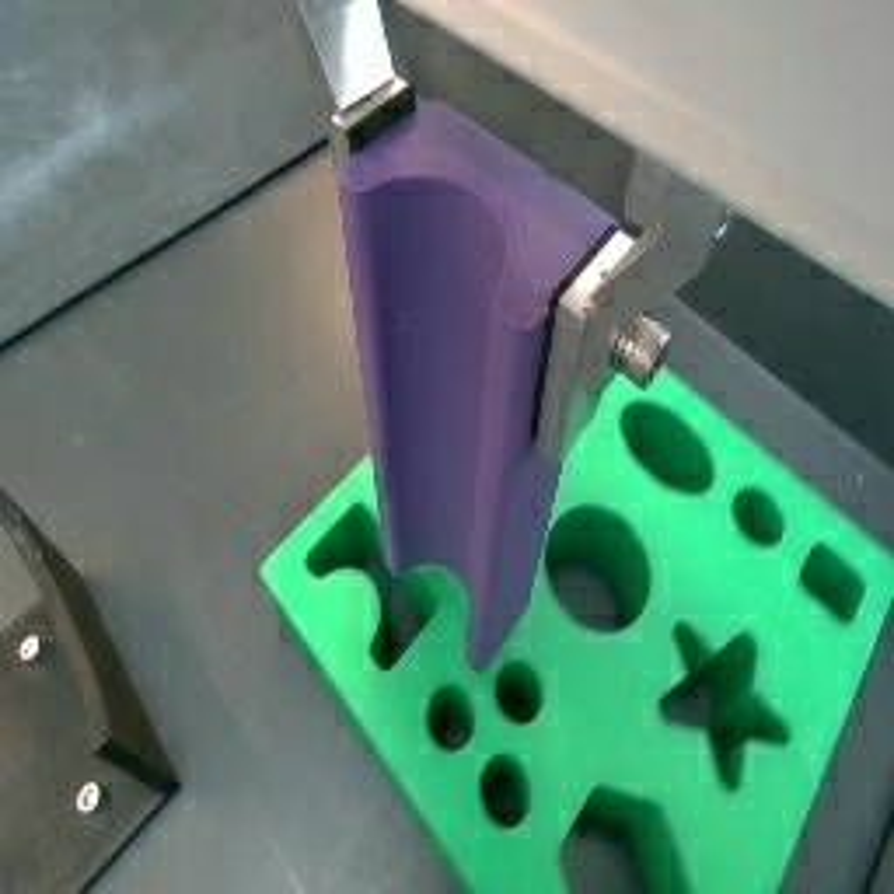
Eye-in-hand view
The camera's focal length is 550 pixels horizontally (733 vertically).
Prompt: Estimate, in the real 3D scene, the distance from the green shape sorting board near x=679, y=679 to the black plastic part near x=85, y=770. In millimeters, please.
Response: I get 285 millimeters.

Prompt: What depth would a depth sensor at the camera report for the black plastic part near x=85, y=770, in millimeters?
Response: The depth is 265 millimeters.

